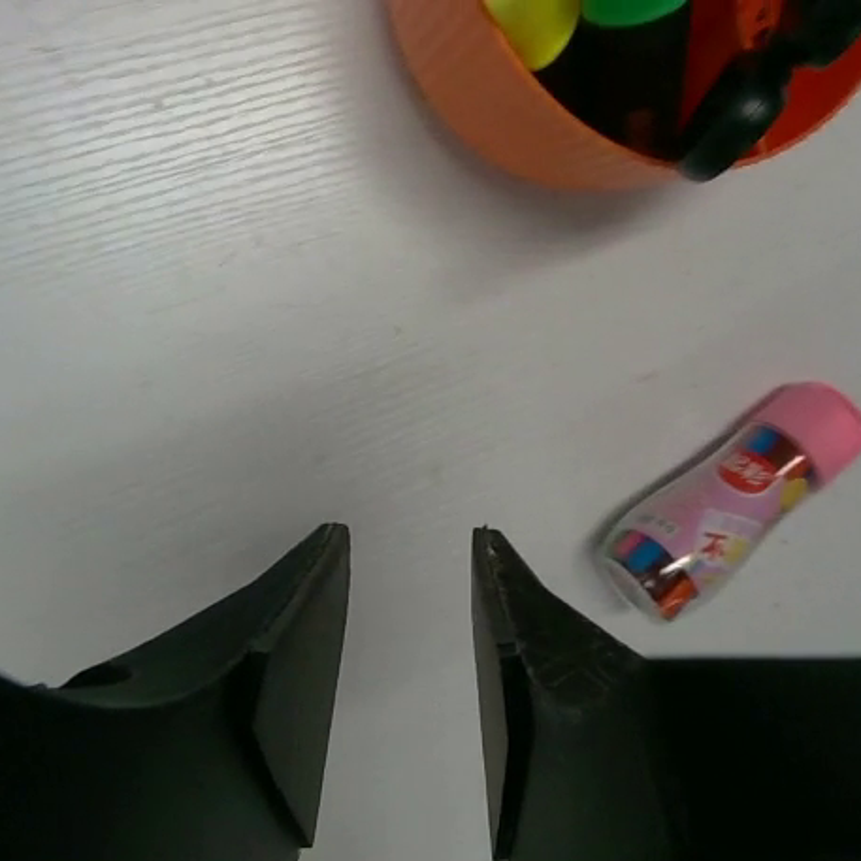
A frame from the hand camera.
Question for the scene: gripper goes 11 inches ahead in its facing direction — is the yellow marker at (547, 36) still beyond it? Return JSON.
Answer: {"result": false}
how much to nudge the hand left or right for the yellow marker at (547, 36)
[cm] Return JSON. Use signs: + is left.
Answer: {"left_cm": -3.4}
